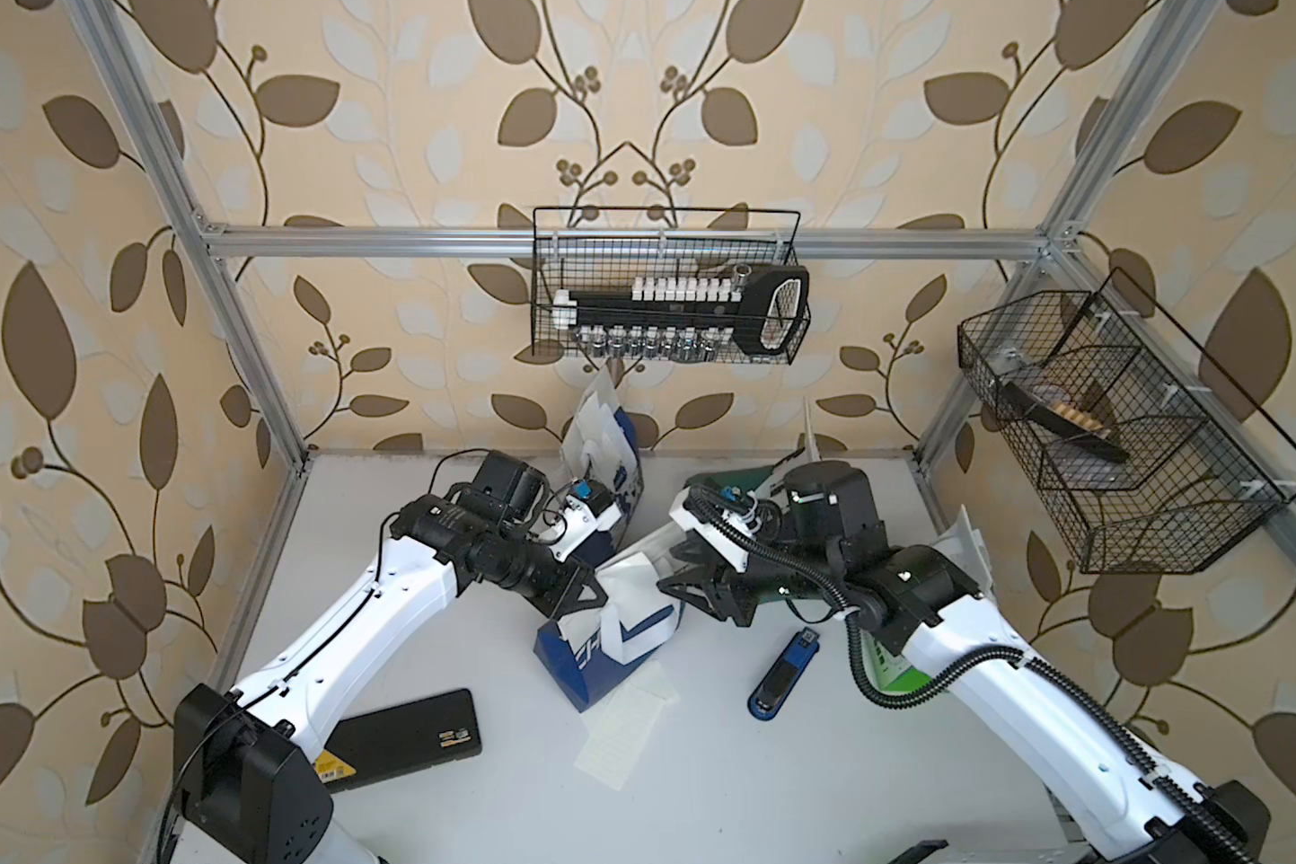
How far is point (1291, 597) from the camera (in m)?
0.634
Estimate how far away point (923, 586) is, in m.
0.520
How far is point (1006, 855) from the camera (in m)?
0.563
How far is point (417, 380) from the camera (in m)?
1.136
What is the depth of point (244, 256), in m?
0.974
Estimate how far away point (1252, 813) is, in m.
0.401
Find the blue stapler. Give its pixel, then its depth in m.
(776, 686), 0.939 m
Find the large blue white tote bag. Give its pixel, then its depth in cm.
(600, 430), 100.8 cm
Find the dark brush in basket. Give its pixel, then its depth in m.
(1066, 421), 0.757 m
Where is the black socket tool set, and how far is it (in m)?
(755, 308), 0.853 m
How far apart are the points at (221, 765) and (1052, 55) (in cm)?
112.9
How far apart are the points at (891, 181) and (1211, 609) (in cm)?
63.3
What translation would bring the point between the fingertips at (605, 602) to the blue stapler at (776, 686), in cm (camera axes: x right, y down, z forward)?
25.2, 14.2, 17.5
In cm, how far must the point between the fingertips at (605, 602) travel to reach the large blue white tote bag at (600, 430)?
33.6
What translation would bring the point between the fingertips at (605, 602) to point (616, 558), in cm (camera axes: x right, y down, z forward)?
1.1, -5.2, -1.6
